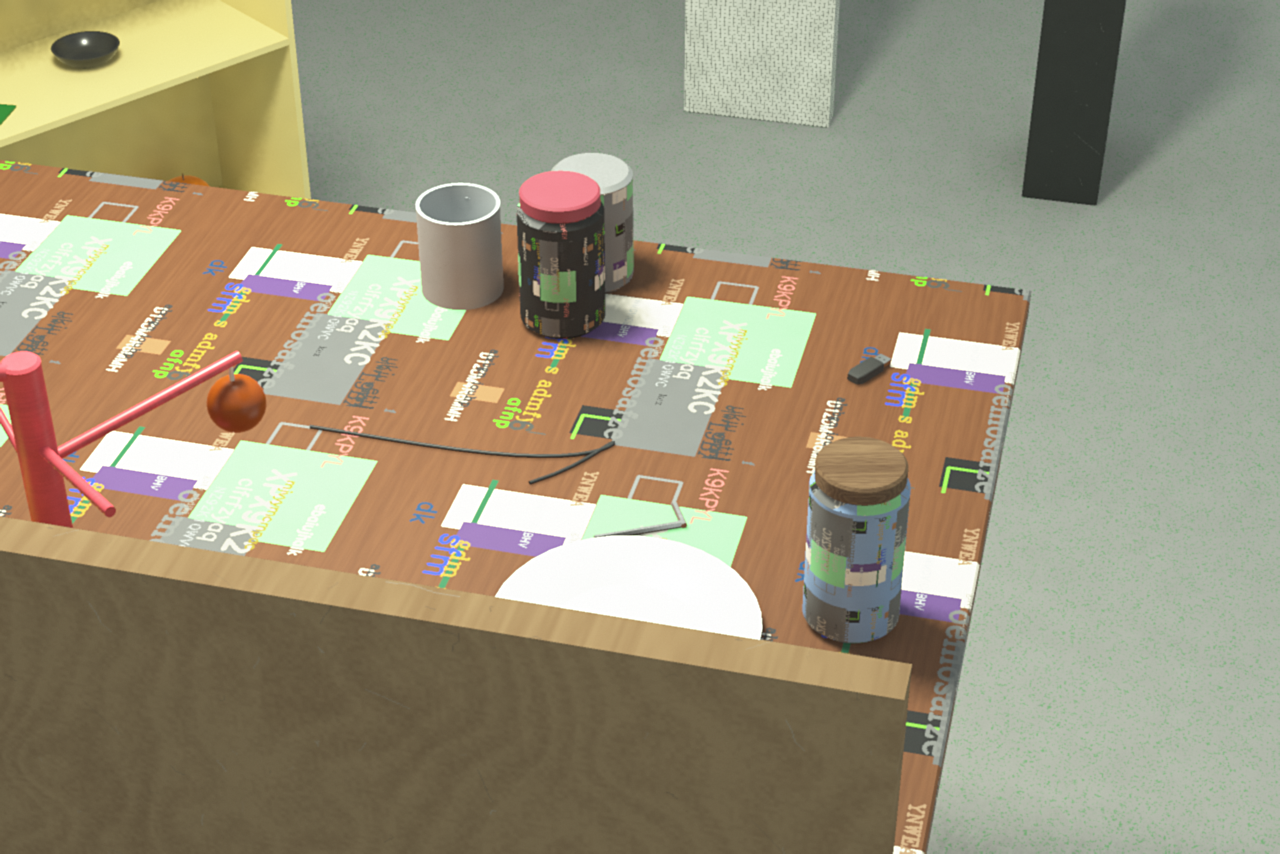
Q1. What depth does the camera see the hex key seen at column 651, row 528 at? No need to be exact.
A1. Maybe 1.7 m.

Q2. Determine whether the USB stick seen at column 868, row 369 or pixel column 745, row 602 is closer to the camera.
A2. Going with pixel column 745, row 602.

Q3. Tell me: pixel column 810, row 131 or the mug seen at column 460, row 246, which is nearer the camera?
A3. The mug seen at column 460, row 246 is closer to the camera.

Q4. How much extra depth does pixel column 61, row 419 have over pixel column 11, row 562? No need to be exact.
A4. 0.9 m, approximately.

Q5. Estimate the camera's range to the jar seen at column 561, row 254. No need to be exact.
A5. Approximately 1.8 m.

